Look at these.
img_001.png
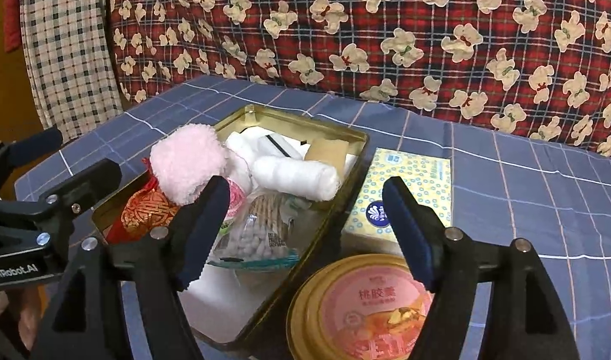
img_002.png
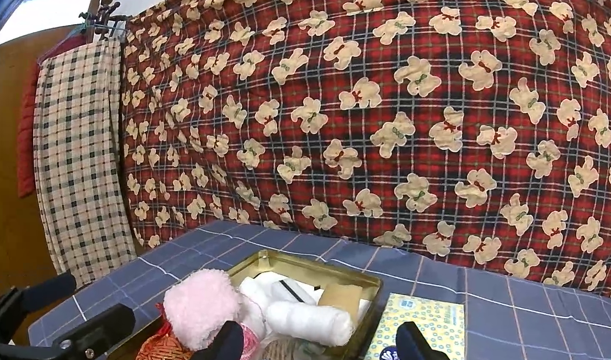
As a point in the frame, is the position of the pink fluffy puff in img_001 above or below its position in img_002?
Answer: above
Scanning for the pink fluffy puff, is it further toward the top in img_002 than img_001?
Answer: no
